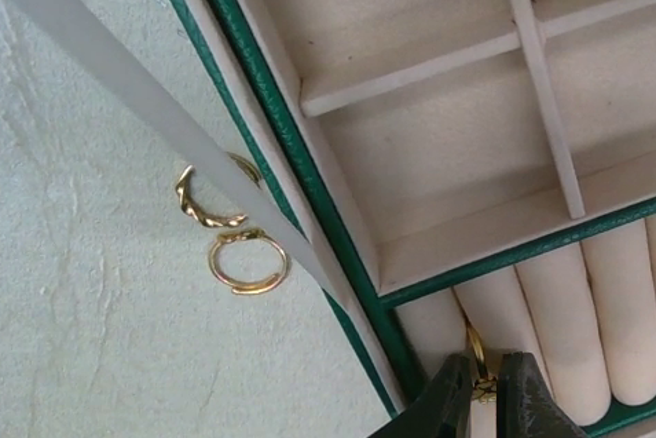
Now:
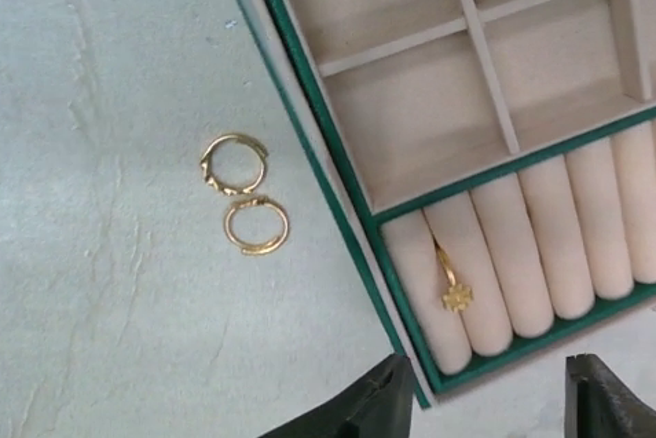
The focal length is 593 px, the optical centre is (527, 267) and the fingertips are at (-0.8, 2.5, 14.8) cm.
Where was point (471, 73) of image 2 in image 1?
[524, 100]
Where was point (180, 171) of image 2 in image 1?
[152, 197]
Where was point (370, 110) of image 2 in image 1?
[381, 147]
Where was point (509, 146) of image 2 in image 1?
[570, 208]
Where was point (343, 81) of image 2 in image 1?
[341, 114]
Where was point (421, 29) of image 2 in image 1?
[453, 49]
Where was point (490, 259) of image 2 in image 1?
[536, 340]
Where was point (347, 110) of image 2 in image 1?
[349, 147]
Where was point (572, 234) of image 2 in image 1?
[645, 312]
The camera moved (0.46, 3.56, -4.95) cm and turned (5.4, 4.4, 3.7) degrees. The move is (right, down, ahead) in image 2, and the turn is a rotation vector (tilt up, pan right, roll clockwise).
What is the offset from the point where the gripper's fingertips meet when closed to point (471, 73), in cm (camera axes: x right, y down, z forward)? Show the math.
Same point in image 1: (524, 100)
Lens distortion: small
Corrected for the turn = (524, 100) rotated by (-5.4, -4.4, -3.7) degrees = (470, 160)
Shift in y = 160 − 73 = 87 px
Pixels from centre = 160 − 267 = -107 px
Depth = (focal length × move down − pixels from centre × move ahead) / shift = (593 × 3.56 − (-107) × (-4.95)) / 87 = (2111.08 − 529.65) / 87 = 1581.43 / 87 = 18.2 cm
Right of the camera = (x − centre x) × depth / focal length = (471 − 527) × 18.2 / 593 = -1.7 cm
Down from the camera = (y − centre y) × depth / focal length = (73 − 267) × 18.2 / 593 = -6.0 cm
From the fingertips = (right, down, depth) − fingertips = (-1.7, -6.0, 18.2) − (-0.8, 2.5, 14.8) = (-0.9, -8.5, 3.4) cm
Between the fingers? no
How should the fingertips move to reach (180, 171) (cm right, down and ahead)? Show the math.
Same point in image 1: (152, 197)
Lens distortion: small
Corrected for the turn = (152, 197) rotated by (-5.4, -4.4, -3.7) degrees = (85, 278)
Shift in y = 278 − 171 = 107 px
Pixels from centre = 278 − 267 = 11 px
Depth = (focal length × move down − pixels from centre × move ahead) / shift = (593 × 3.56 − 11 × (-4.95)) / 107 = (2111.08 − (-54.45)) / 107 = 2165.53 / 107 = 20.2 cm
Right of the camera = (x − centre x) × depth / focal length = (180 − 527) × 20.2 / 593 = -11.8 cm
Down from the camera = (y − centre y) × depth / focal length = (171 − 267) × 20.2 / 593 = -3.3 cm
From the fingertips = (right, down, depth) − fingertips = (-11.8, -3.3, 20.2) − (-0.8, 2.5, 14.8) = (-11.0, -5.8, 5.4) cm
Between the fingers? no
